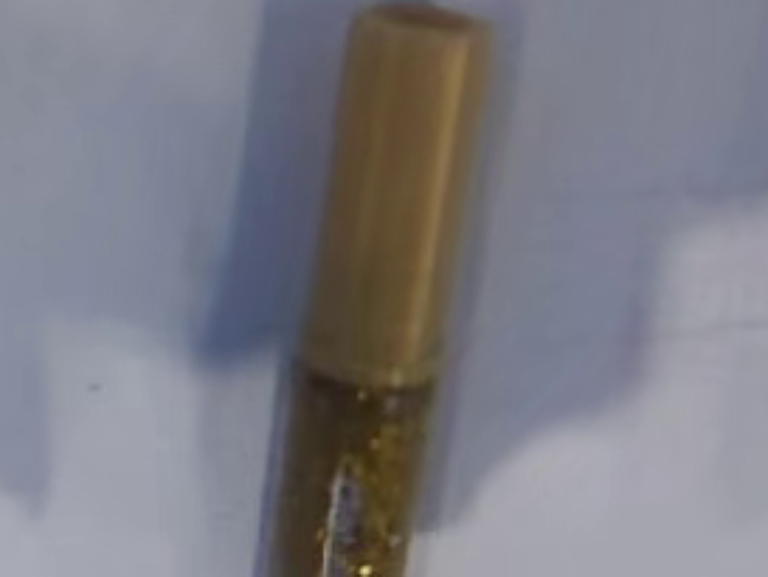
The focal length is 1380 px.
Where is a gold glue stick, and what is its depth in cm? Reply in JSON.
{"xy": [414, 60], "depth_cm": 11.7}
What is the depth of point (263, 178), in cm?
13.3
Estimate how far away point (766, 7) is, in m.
0.122
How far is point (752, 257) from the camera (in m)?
0.131
